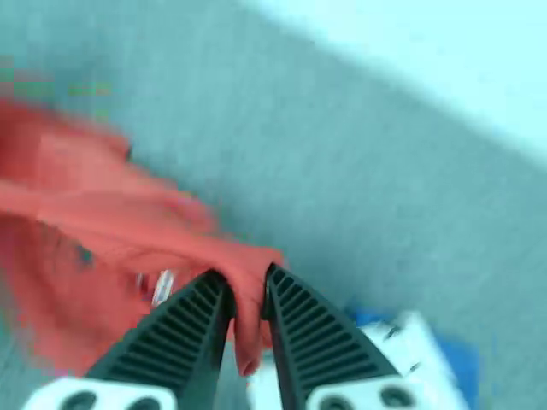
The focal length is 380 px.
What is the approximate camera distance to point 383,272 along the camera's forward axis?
36.5 centimetres

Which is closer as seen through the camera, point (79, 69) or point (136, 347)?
point (136, 347)

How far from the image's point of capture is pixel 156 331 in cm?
9.3

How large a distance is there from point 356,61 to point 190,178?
0.24 meters

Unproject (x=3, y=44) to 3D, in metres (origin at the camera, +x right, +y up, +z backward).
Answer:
(-0.233, 0.135, -0.321)

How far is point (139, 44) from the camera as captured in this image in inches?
14.25

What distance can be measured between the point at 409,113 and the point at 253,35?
19.5 cm

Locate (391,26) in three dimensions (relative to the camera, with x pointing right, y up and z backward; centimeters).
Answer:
(11.5, 18.8, -40.7)

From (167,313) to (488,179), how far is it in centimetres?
44.6

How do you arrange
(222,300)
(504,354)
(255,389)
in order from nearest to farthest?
(222,300), (255,389), (504,354)

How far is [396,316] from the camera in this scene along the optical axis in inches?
13.90

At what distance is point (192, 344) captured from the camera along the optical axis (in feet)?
0.30

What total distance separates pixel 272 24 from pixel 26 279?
33.7 centimetres

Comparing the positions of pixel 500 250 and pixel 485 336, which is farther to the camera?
pixel 500 250

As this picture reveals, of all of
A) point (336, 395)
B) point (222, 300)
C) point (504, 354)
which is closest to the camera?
point (336, 395)

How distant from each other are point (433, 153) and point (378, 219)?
117mm

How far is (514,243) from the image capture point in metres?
0.43

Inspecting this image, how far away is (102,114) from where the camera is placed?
0.33m

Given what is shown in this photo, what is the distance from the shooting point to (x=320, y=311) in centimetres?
10.5

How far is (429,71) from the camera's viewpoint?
43.8cm

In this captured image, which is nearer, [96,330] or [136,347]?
[136,347]

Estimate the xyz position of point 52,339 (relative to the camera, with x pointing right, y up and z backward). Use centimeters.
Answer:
(-14.4, -8.4, -24.2)

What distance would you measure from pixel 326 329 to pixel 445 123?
42.4 centimetres
